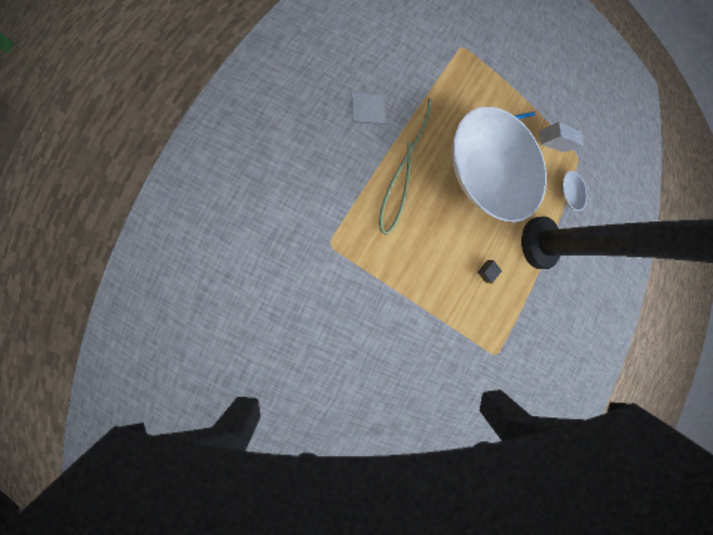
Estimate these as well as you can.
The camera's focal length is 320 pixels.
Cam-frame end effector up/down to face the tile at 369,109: up
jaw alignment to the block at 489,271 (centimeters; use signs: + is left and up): -20.4, 1.0
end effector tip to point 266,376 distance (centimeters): 33.2
